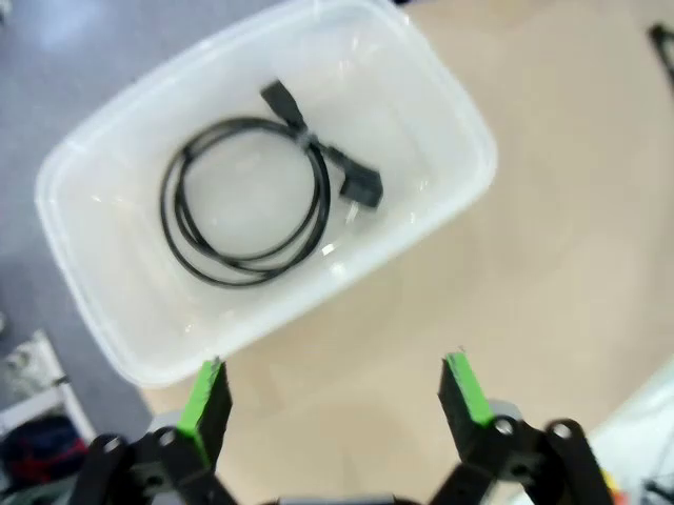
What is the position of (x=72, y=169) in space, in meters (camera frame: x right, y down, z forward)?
(-0.222, -0.075, 0.261)

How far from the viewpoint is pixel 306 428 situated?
0.365 metres

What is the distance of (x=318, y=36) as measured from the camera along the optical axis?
30.6 cm

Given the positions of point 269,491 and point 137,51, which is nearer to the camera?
point 269,491

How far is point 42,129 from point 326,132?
1.539m

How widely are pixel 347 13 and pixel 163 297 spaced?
31.0 cm

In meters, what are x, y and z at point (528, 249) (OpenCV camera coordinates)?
(0.210, -0.010, 0.383)

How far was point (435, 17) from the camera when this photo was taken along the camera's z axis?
1.242 feet

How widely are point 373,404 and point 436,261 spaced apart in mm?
159

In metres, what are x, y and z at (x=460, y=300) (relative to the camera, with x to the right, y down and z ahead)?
(0.128, 0.043, 0.377)

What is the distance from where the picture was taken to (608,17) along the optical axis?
0.399m

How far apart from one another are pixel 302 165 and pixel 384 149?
8.2 cm

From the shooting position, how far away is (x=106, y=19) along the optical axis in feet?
3.953

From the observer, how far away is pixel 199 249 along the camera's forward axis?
333mm

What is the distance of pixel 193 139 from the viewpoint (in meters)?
0.330

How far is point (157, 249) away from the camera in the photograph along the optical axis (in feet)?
1.138

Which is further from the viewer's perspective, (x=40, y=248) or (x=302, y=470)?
(x=40, y=248)

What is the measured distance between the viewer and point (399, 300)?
373mm

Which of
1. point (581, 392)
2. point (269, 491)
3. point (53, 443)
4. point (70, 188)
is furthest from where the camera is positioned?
point (53, 443)

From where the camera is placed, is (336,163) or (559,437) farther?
(336,163)

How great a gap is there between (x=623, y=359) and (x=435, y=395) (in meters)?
0.279

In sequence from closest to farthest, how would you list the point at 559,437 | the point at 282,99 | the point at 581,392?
the point at 559,437, the point at 282,99, the point at 581,392
